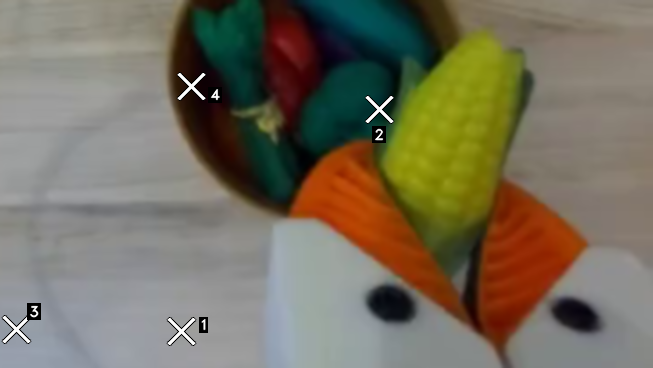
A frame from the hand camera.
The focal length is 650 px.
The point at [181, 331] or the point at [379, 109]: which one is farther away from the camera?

The point at [181, 331] is farther.

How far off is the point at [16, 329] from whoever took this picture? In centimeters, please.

I'd say 38.9 cm.

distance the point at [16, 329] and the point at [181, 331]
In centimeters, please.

Just about 10.3 cm.

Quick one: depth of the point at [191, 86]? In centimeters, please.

It's 31.6 cm away.

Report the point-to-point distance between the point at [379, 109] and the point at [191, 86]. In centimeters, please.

It comes to 9.2 cm.

